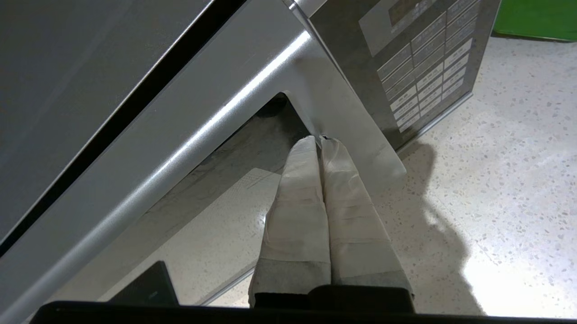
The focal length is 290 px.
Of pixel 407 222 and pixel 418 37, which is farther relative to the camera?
pixel 407 222

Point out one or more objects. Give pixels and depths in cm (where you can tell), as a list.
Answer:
- button panel (424, 67): 17.5 cm
- curved silver door band (352, 130)

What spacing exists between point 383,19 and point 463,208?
0.237 metres

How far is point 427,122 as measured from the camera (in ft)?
0.913

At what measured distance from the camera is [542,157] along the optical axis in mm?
262

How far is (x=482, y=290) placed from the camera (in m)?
0.271

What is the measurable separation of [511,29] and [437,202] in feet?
0.588

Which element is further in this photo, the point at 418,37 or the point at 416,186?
the point at 416,186

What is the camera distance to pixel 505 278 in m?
0.264

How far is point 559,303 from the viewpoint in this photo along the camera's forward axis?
24.6 centimetres

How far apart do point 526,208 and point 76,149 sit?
1.122ft

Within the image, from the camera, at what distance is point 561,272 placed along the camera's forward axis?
0.247 meters

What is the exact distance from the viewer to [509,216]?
0.268 meters

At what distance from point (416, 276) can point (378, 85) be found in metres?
0.224

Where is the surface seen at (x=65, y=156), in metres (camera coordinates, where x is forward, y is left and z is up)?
(0.128, 0.100, 0.003)

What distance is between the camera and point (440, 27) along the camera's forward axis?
0.483 ft

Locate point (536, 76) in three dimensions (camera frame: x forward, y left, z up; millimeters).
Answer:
(271, -232, 82)
